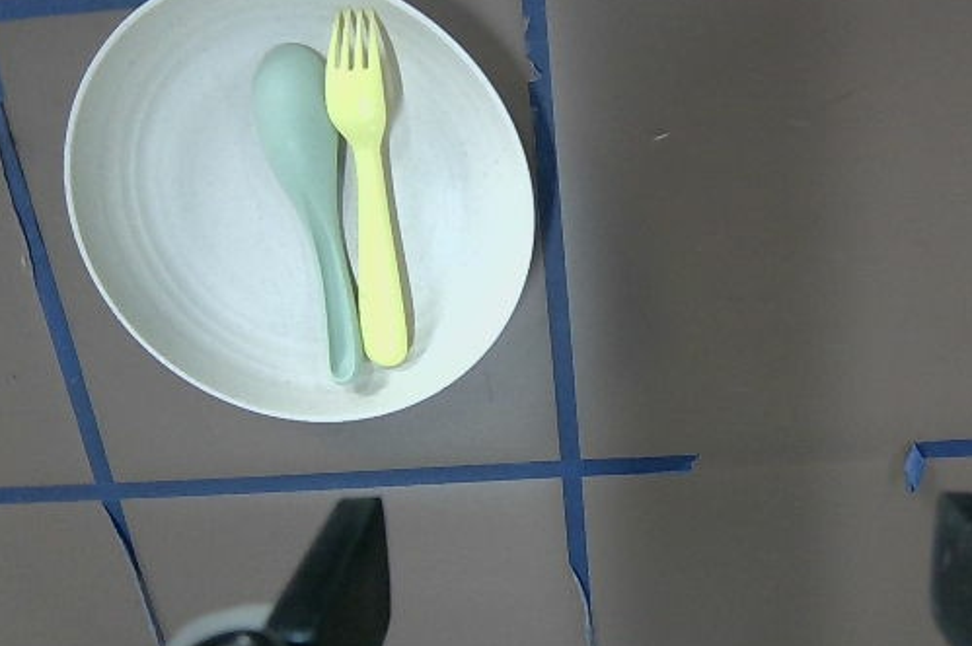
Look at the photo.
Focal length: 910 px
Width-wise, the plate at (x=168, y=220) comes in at 19.8 centimetres.
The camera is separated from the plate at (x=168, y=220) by 40.6 centimetres.
